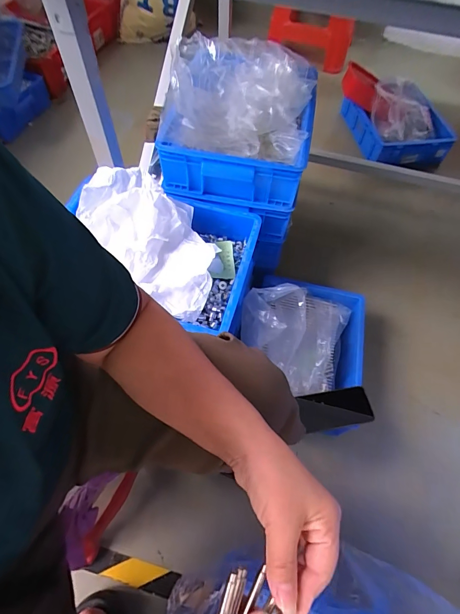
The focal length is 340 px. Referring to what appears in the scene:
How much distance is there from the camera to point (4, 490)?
0.23 m

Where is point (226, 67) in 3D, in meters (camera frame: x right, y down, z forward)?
(-0.009, -0.557, 0.787)

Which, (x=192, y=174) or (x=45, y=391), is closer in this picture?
(x=45, y=391)

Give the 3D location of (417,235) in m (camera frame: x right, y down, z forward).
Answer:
(0.654, -0.249, 1.179)

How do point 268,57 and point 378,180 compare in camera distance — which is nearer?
point 268,57

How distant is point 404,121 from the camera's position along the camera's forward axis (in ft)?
4.53

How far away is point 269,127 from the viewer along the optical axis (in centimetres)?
73.2

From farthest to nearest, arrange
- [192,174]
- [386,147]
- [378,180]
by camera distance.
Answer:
[386,147] → [378,180] → [192,174]

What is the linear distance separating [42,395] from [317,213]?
115.7 cm

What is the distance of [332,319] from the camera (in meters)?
0.82

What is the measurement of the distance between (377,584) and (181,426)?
423 millimetres

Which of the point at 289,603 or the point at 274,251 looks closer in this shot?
the point at 289,603

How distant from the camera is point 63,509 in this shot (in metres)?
0.49

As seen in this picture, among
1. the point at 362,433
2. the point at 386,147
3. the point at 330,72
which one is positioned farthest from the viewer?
the point at 330,72

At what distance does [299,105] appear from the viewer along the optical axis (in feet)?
2.57

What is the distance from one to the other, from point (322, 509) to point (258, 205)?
1.995 feet

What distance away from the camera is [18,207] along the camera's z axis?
7.84 inches

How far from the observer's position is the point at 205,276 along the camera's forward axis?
61.3 centimetres

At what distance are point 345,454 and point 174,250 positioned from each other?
60.2 cm

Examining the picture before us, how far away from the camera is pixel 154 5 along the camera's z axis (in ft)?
4.16

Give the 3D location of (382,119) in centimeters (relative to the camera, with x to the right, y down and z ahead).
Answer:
(59.3, -72.7, 131.2)

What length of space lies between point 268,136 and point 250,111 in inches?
2.59

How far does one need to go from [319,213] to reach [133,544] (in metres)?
1.12
